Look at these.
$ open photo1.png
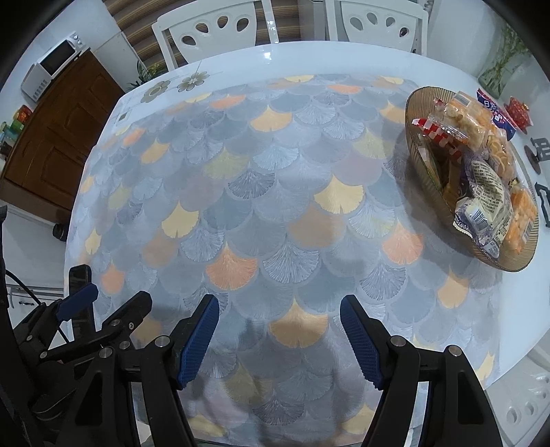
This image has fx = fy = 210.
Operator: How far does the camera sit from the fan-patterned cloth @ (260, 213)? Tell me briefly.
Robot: About 9.1 in from the camera.
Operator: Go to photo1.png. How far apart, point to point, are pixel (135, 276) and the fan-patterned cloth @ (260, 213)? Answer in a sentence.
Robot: That's roughly 7.2 in.
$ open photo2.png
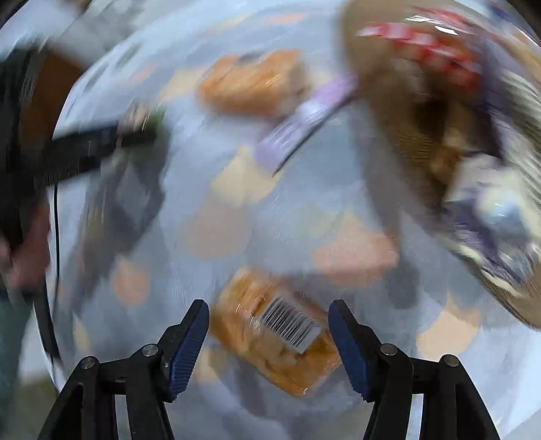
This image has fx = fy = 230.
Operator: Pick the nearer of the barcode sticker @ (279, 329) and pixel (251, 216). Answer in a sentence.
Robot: The barcode sticker @ (279, 329) is closer.
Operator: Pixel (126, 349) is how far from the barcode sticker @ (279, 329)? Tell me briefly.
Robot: Looks like 6.5 in.
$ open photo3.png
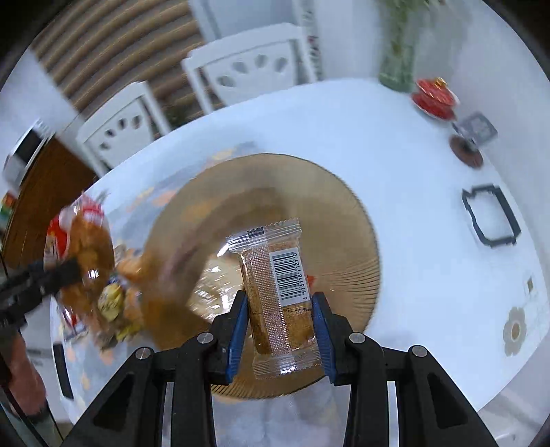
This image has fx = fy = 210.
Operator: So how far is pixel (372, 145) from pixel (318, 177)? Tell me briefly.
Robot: Looks like 7.4 in.
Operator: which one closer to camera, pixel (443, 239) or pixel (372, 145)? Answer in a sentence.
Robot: It's pixel (443, 239).
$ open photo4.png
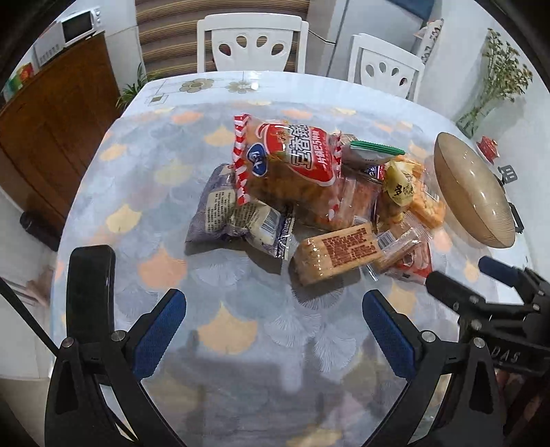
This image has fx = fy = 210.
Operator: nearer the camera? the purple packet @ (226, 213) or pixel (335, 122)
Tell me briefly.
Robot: The purple packet @ (226, 213), I think.
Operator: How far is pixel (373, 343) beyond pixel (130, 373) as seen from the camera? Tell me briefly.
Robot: 5.4 in behind.
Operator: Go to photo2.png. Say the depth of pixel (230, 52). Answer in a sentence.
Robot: That's 7.3 in.
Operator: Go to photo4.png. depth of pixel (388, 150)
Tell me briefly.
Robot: Maybe 7.3 in.
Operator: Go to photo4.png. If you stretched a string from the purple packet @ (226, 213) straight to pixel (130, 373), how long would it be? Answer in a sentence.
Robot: My estimate is 6.1 in.
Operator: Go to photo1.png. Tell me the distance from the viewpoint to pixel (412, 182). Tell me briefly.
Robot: Estimated at 8.5 in.
